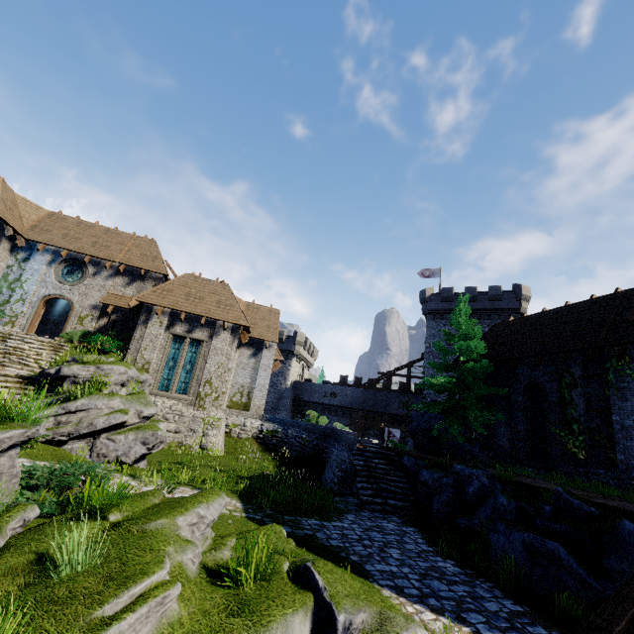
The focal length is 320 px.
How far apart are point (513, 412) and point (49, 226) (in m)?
31.9

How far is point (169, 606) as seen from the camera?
13.1 feet

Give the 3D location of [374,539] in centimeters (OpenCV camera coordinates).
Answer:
(164, 629, 897)

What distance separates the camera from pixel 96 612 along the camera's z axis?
345 centimetres

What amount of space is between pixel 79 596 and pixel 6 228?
23839 millimetres

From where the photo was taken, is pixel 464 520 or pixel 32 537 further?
pixel 464 520

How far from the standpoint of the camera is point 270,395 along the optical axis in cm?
4381

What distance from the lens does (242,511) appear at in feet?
30.5

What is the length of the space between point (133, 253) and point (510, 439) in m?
27.1

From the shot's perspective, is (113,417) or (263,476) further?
(263,476)

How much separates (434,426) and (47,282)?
84.2 feet

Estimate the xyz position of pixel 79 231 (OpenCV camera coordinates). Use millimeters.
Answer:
(-17015, -6145, 22734)

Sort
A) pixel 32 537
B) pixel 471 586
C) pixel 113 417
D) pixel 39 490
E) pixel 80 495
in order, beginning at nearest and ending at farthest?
pixel 32 537 → pixel 80 495 → pixel 39 490 → pixel 471 586 → pixel 113 417

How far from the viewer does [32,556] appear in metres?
4.33

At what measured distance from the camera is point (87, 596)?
367cm

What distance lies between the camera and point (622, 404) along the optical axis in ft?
42.1

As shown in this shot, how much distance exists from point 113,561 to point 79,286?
71.9 ft

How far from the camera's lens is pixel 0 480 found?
18.9ft

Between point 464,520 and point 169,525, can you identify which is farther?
point 464,520

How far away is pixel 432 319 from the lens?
39.0 meters

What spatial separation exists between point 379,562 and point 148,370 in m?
16.0

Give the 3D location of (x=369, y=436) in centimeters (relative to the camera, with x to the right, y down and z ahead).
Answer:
(652, 1497, 3975)

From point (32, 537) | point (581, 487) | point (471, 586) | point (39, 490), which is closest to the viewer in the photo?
point (32, 537)
